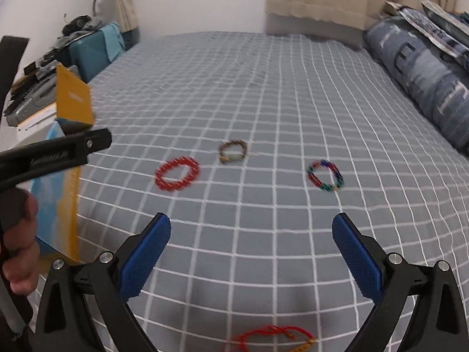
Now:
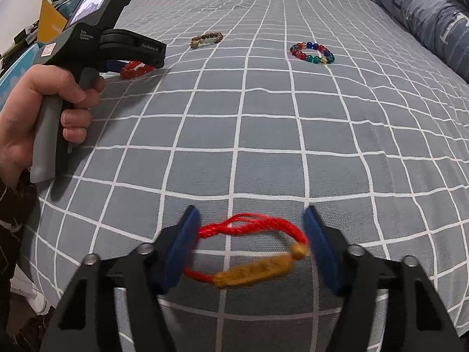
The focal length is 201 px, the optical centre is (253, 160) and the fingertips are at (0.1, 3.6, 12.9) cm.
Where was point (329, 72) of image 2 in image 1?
[338, 203]
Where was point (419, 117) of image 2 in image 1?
[402, 232]
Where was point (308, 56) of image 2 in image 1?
[323, 184]
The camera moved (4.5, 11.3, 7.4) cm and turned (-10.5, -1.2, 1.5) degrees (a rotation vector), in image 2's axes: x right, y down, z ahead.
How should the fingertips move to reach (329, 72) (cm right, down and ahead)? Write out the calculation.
Same point in image 1: (338, 203)
Lens distortion: too large to triangulate
Depth by eye ≈ 21.1 cm
Right of the camera ≈ 9.0 cm
Down from the camera ≈ -10.4 cm
From the fingertips = (right, down, depth) - fingertips = (9.0, -10.4, 21.1) - (0.1, 3.6, 12.9) = (8.9, -14.0, 8.2) cm
Between the fingers? no
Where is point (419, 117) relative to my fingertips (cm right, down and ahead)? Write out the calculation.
Same point in image 1: (402, 232)
Lens distortion: too large to triangulate
Depth by eye ≈ 17.4 cm
Right of the camera ≈ 19.6 cm
Down from the camera ≈ -5.1 cm
From the fingertips = (right, down, depth) - fingertips = (19.6, -5.1, 17.4) - (0.1, 3.6, 12.9) = (19.5, -8.7, 4.5) cm
Between the fingers? no
